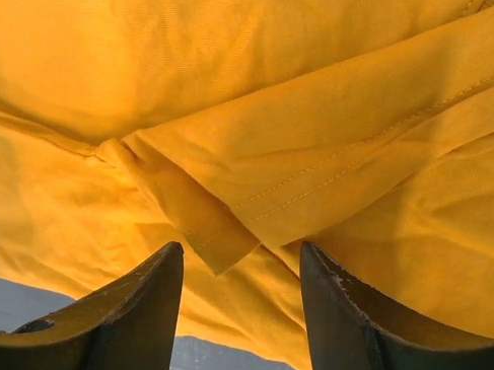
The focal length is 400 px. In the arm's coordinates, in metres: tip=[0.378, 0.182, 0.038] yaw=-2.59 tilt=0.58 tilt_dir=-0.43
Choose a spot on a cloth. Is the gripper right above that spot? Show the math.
Cloth: pixel (220, 239)
Spot straight below the gripper: (242, 248)
Error right in the image ≈ -0.009 m
Error up in the image ≈ 0.002 m
Image right, in the arm's axes = (cos(yaw), sin(yaw)) = (cos(-2.59), sin(-2.59)) = (-0.852, -0.524)
Image up, in the arm's axes = (-sin(yaw), cos(yaw)) = (0.524, -0.852)
Move = error right × image right + error up × image up = -0.009 × (-0.852, -0.524) + 0.002 × (0.524, -0.852) = (0.009, 0.003) m
New position = tip + move = (0.378, 0.182) + (0.009, 0.003) = (0.387, 0.185) m
Length of the move = √(0.009² + 0.003²) = 0.009 m
Lined up (within 0.02 m)? 0.009 < 0.02, so yes
